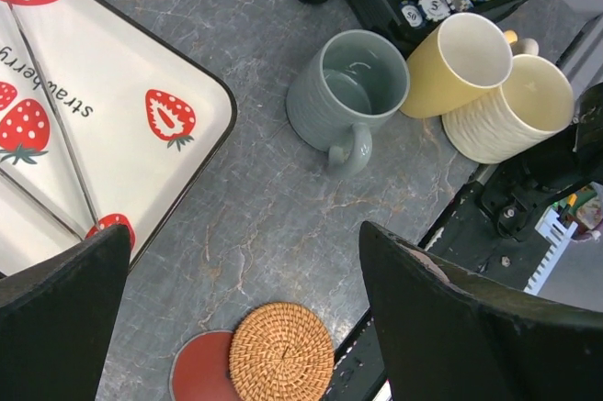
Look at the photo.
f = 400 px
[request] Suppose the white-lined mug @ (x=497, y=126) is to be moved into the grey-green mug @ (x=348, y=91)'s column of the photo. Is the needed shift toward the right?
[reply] No
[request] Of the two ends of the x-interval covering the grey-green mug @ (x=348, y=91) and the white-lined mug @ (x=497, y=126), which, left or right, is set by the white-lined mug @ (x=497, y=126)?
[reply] Right
